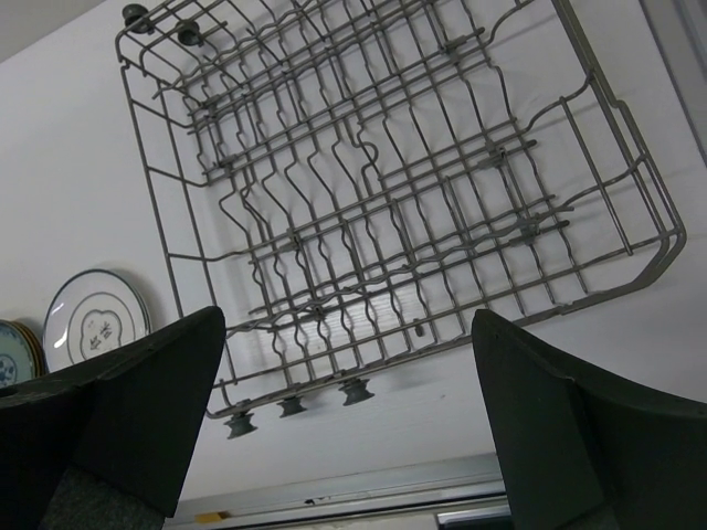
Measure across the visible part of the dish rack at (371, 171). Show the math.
Real span ≈ 52.7 cm
Opposite edges: (158, 227), (620, 100)
Apparent span = √((620 - 158)² + (227 - 100)²) = 479 px
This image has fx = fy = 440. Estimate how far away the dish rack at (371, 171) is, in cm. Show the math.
Depth = focal length × real span / apparent span = 440 × 52.7 / 479 = 48.4 cm
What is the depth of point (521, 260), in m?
0.411
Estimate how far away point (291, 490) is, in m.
0.473
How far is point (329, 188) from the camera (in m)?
0.481
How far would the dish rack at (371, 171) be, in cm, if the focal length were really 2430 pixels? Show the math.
Depth = focal length × real span / apparent span = 2430 × 52.7 / 479 = 267.4 cm
